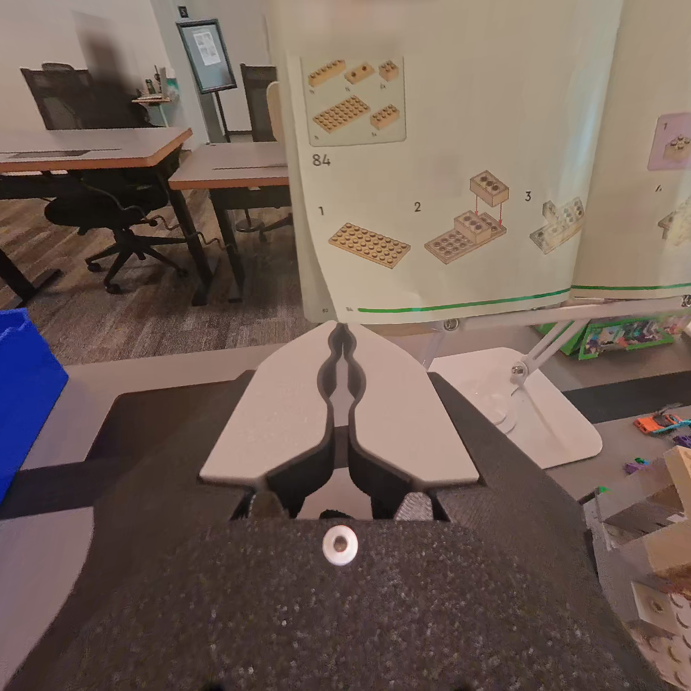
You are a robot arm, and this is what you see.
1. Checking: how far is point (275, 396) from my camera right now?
approx. 0.085 m
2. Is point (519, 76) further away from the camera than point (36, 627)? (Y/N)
N
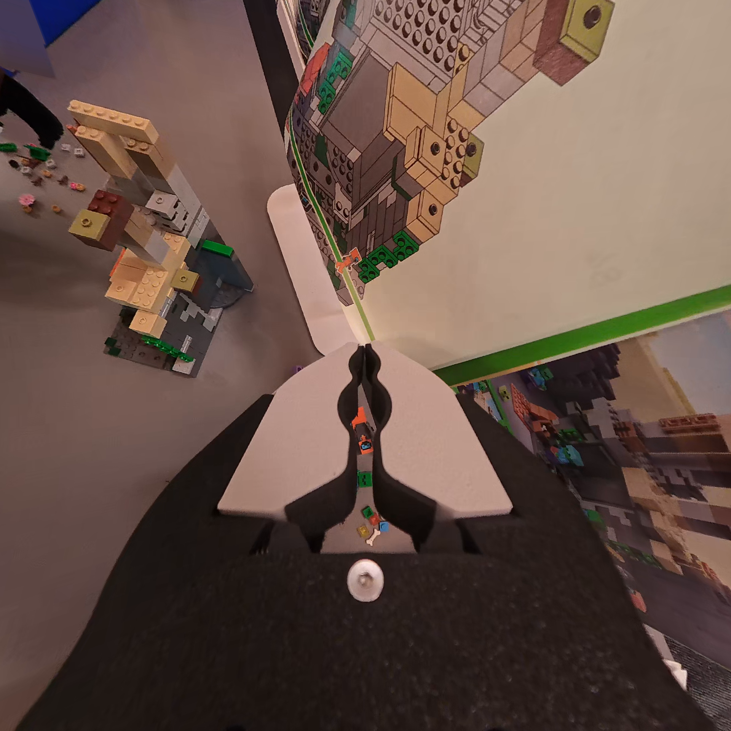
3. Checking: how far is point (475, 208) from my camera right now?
approx. 0.109 m
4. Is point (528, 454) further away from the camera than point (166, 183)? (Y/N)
N
